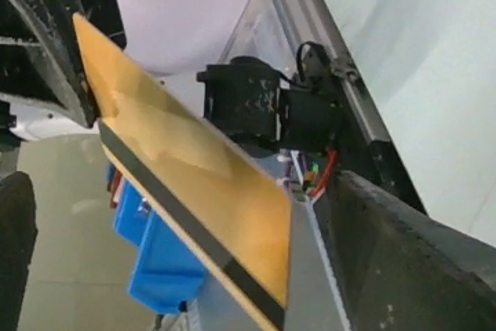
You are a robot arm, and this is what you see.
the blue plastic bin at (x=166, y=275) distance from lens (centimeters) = 87.0
